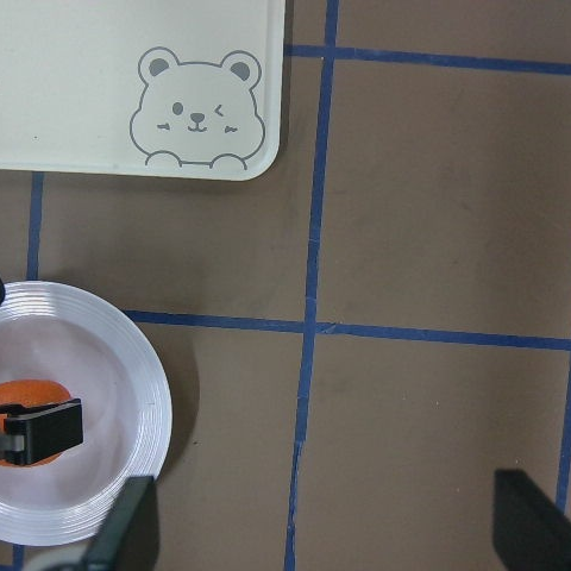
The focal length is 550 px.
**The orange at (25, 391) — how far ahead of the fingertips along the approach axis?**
Approximately 27.1 centimeters.

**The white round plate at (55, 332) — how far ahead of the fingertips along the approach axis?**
Approximately 31.0 centimeters.

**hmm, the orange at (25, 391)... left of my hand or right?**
Easy: left.

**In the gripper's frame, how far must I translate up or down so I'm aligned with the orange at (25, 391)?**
It's 5.1 centimeters down in the gripper's frame.

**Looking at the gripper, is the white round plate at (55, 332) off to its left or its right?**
That's left.

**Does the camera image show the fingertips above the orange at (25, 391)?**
No.

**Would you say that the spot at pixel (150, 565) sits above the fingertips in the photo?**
No.

